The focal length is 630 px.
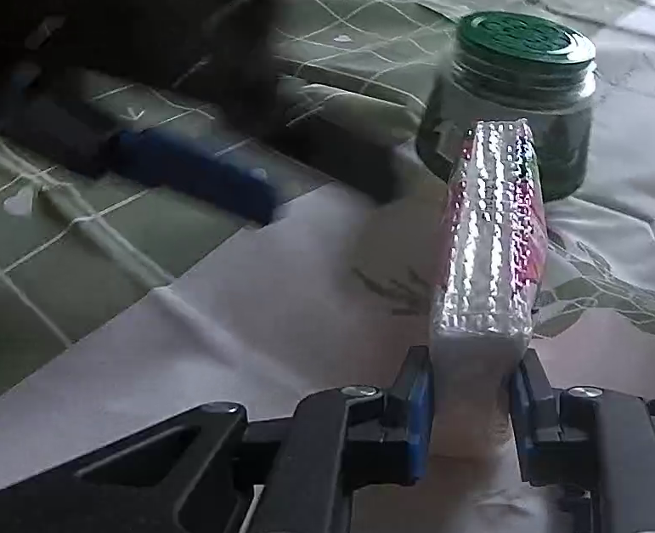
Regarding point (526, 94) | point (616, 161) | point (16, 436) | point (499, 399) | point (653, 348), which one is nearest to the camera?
point (499, 399)

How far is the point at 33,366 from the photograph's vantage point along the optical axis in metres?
0.189

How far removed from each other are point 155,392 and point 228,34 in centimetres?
11.6

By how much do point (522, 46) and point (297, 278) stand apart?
136 mm

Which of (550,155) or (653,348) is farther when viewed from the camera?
(550,155)

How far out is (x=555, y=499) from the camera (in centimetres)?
15.7

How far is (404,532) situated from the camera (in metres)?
0.151

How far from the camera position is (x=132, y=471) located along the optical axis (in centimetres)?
7.8

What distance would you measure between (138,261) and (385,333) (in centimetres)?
9.5

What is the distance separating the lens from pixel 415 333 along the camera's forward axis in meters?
0.211

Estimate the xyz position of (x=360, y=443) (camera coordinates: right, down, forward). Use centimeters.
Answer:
(0.4, 2.5, 8.9)

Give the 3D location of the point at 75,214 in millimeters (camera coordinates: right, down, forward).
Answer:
(-107, -19, 250)

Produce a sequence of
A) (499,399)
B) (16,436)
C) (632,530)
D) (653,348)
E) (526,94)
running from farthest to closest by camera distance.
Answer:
(526,94), (653,348), (16,436), (499,399), (632,530)

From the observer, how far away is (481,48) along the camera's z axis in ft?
0.822

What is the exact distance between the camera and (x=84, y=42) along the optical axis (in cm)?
10.7

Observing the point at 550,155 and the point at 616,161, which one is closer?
the point at 550,155

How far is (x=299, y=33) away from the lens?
1.478ft

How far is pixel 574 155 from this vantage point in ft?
0.861

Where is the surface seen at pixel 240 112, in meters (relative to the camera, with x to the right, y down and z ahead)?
(-0.018, -0.030, 0.125)

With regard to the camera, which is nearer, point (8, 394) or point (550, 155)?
point (8, 394)

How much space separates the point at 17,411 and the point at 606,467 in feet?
0.550

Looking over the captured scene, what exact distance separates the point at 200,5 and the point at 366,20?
405 millimetres

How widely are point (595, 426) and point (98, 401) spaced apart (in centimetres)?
14.7
